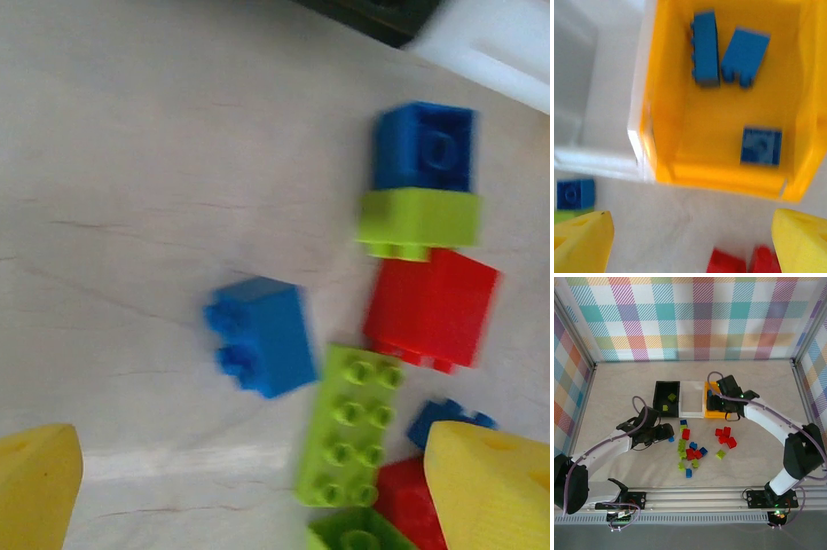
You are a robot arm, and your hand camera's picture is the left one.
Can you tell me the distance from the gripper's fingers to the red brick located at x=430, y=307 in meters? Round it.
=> 0.09 meters
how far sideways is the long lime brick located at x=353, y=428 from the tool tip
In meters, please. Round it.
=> right by 0.04 meters
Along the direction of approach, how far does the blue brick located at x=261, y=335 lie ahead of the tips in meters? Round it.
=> 0.04 meters
